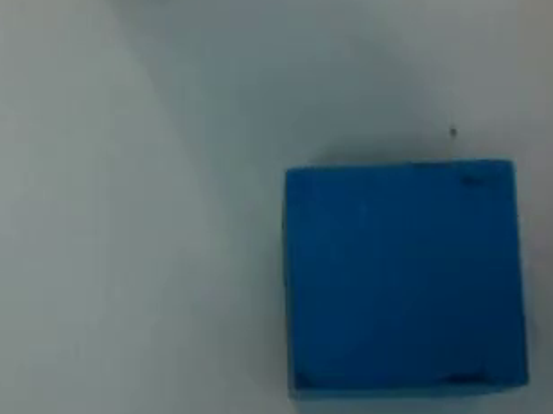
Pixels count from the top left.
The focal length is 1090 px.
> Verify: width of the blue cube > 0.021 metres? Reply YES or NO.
YES
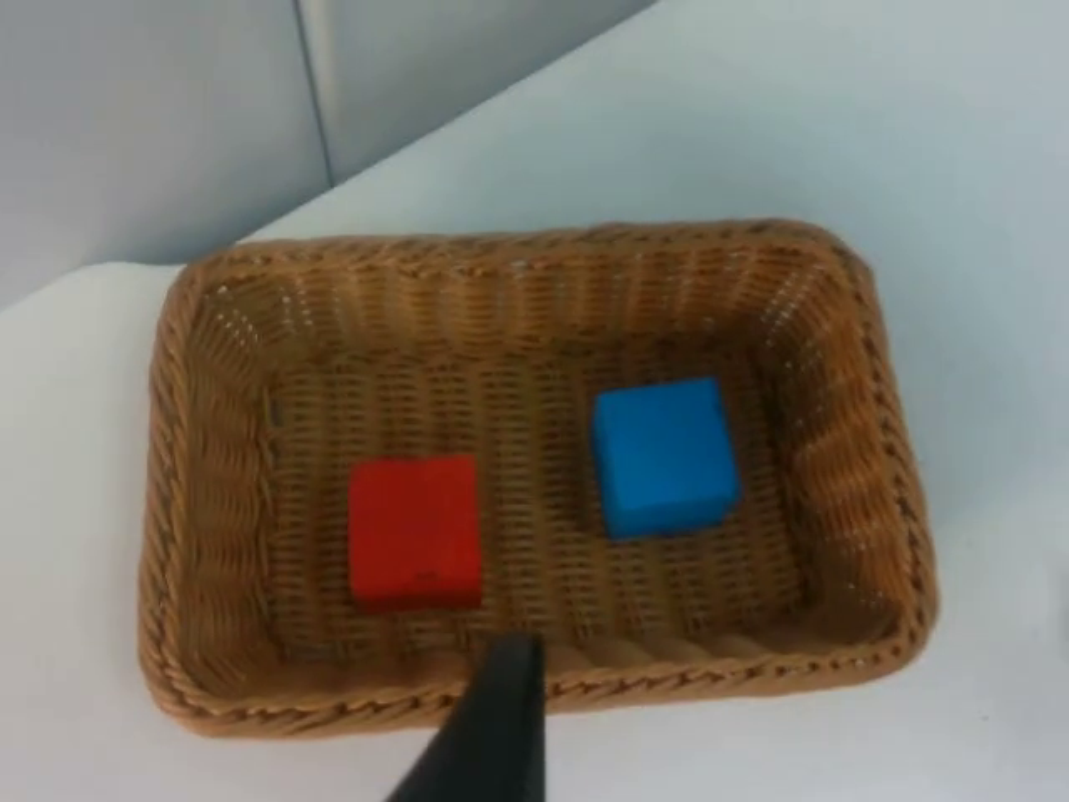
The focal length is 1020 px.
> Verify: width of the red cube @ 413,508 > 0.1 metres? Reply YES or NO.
NO
